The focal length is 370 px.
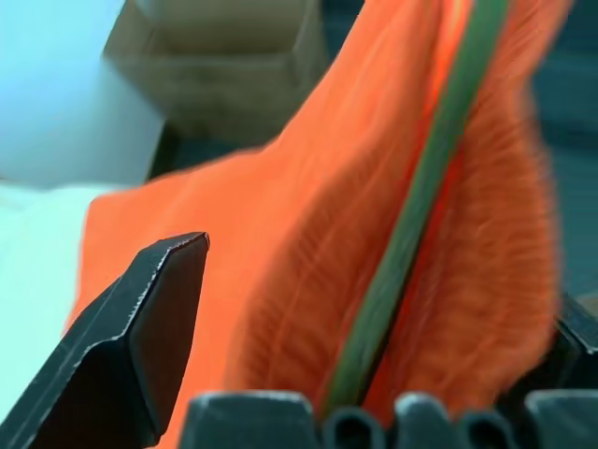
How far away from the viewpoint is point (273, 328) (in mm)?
81

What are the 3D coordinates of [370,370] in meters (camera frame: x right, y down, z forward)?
(0.016, 0.030, 0.075)

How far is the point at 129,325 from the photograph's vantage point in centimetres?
6.1

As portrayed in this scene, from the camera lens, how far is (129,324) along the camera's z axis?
6.1cm

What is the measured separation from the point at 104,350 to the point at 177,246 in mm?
29

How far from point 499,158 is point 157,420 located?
0.084 m

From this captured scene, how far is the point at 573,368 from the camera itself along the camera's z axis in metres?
0.062

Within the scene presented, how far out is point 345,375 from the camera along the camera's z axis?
7.4 centimetres

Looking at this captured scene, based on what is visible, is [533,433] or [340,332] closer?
[533,433]

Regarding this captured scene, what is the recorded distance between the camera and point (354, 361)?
75mm

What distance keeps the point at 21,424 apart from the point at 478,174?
0.090 m

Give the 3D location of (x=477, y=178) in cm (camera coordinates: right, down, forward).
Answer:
(3.9, -1.0, 7.7)

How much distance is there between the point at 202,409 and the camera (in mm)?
54

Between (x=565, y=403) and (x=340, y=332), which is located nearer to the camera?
(x=565, y=403)

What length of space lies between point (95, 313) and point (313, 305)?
0.141ft

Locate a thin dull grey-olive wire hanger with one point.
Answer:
(411, 216)

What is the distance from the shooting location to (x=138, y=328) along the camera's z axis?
62mm

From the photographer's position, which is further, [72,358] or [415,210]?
[415,210]
